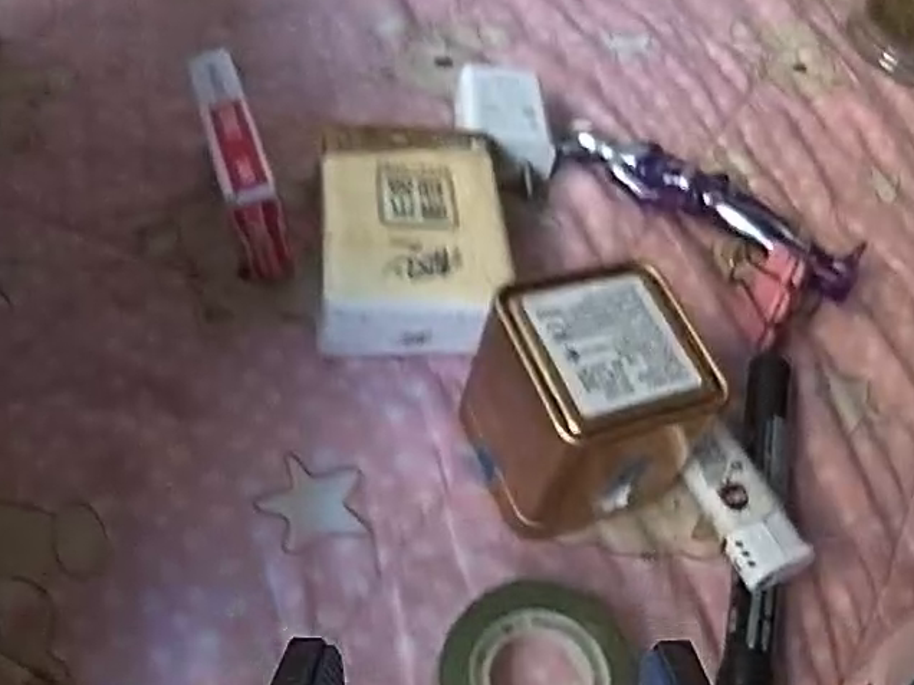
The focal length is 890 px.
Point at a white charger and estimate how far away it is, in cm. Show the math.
Pixel: (502, 105)
Edges: (454, 121), (548, 121)
Apparent size = 548 - 454 = 94 px
Physical size ≈ 3.2 cm
Depth = focal length · physical size / apparent size = 890 · 3.2 / 94 = 30.3 cm
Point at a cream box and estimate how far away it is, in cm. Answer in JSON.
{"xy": [408, 259], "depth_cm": 23.6}
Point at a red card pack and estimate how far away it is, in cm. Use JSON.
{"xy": [240, 180], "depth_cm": 22.3}
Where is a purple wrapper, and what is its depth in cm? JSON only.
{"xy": [710, 198], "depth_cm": 28.6}
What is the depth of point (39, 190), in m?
0.256
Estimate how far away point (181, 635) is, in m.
0.196
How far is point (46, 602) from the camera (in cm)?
19.3
